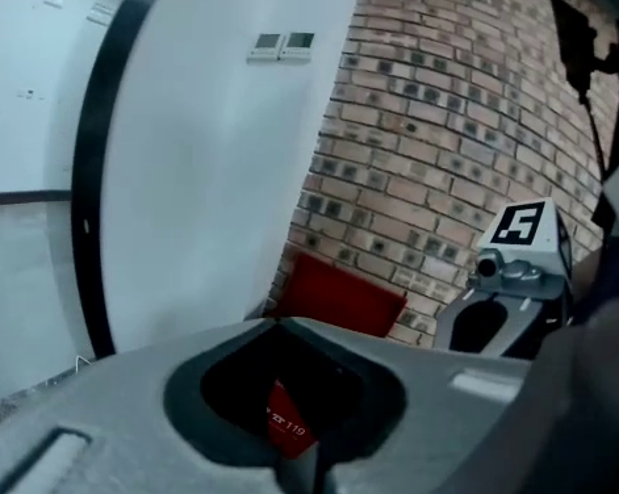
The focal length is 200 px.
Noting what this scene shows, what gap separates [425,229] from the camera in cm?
55.0

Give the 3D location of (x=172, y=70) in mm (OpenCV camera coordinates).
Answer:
(-251, -335, 235)

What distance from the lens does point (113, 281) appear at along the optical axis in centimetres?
30.7

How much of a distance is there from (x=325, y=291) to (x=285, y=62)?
2.239ft

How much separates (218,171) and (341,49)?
1.850ft

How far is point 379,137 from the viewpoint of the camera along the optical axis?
0.525m

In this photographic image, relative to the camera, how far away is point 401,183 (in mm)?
540

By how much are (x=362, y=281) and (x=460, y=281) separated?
1.006 ft

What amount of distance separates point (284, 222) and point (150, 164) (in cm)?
40.1

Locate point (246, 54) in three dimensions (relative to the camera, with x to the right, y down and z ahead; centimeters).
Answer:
(-15.2, -51.5, 37.1)

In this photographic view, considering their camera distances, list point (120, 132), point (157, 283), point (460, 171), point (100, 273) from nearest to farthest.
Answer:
1. point (120, 132)
2. point (100, 273)
3. point (157, 283)
4. point (460, 171)

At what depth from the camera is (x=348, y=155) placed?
560mm

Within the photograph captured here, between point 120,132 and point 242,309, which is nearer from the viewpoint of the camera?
point 120,132

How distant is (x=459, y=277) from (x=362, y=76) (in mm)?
679

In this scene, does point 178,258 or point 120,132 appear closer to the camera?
point 120,132

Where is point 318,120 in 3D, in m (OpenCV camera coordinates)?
(0.038, -0.383, 0.536)

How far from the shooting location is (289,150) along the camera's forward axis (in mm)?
476

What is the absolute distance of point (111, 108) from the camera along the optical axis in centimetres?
17.1

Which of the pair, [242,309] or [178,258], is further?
[242,309]

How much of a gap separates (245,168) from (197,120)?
0.559 ft

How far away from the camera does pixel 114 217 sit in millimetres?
267

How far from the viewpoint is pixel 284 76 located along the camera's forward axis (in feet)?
1.274

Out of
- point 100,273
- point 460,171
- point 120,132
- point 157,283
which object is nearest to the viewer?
point 120,132
